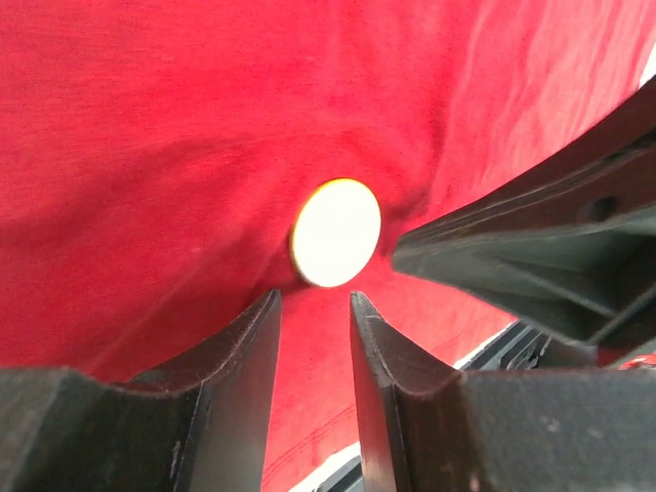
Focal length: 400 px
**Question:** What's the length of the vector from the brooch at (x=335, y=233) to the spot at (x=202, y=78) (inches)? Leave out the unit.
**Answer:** 3.0

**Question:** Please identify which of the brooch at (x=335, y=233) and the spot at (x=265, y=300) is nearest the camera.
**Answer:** spot at (x=265, y=300)

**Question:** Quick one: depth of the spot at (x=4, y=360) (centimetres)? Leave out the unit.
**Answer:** 9.7

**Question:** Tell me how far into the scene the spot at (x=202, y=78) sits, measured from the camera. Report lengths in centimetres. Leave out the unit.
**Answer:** 10.4

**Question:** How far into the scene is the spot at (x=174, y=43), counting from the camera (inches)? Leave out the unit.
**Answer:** 3.8

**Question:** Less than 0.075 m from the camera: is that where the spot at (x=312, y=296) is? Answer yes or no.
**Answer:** No.

